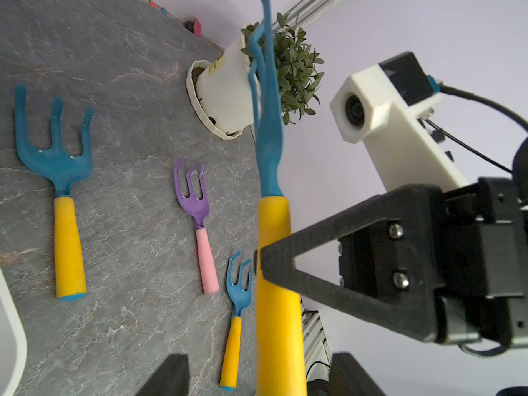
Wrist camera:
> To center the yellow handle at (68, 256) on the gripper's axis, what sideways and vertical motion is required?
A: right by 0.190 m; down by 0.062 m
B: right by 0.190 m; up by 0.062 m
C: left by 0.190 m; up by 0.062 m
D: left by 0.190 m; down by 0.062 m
D
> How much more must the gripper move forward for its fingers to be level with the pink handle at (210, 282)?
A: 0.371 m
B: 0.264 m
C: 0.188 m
B
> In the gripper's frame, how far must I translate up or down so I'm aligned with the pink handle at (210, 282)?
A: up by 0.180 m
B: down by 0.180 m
B
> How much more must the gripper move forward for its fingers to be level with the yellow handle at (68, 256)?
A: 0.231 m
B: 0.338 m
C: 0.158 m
C
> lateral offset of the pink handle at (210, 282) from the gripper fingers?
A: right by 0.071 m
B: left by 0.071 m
B
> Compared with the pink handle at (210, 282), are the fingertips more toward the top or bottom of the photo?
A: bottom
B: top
A
